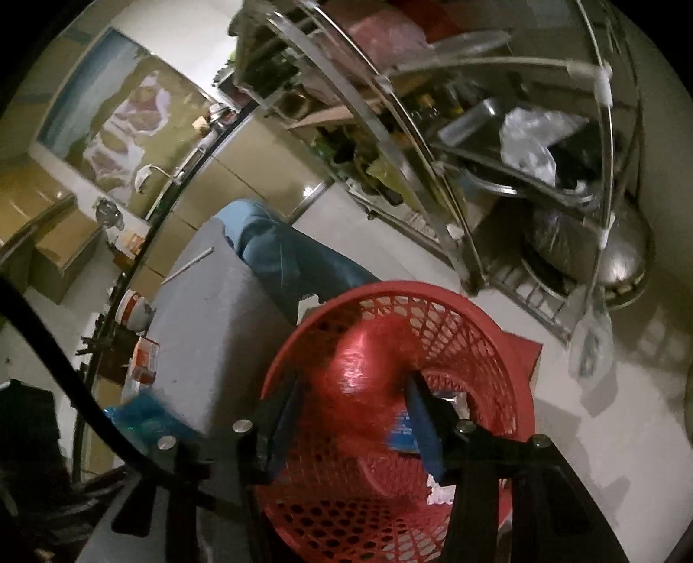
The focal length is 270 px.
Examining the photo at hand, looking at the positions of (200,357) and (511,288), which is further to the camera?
(511,288)

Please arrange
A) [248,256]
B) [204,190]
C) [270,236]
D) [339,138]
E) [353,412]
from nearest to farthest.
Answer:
[353,412] < [248,256] < [270,236] < [339,138] < [204,190]

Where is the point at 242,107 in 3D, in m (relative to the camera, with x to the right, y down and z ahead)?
(-0.674, -1.227, 1.213)

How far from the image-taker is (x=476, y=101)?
0.509m

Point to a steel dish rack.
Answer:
(604,137)

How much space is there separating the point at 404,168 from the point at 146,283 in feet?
5.575

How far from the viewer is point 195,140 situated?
4.900 feet

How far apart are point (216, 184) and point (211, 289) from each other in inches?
53.92

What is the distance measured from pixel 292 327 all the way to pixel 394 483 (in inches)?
8.01

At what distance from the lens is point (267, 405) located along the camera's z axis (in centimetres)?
9.3

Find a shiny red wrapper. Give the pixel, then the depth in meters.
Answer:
(364, 368), 0.113 meters

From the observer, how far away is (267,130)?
1.264m

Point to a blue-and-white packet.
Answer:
(401, 429)

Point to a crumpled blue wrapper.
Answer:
(139, 416)

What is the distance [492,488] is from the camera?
0.169 ft

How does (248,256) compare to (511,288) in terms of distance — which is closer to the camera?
(248,256)

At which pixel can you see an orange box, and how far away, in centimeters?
[145, 360], 37.9 centimeters

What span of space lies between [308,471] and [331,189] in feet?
5.425

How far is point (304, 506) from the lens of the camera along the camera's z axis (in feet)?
0.627

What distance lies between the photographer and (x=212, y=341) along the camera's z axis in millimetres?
249

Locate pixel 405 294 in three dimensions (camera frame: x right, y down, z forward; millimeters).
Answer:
(43, -8, 209)

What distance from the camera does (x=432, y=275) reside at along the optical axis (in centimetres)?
86.4
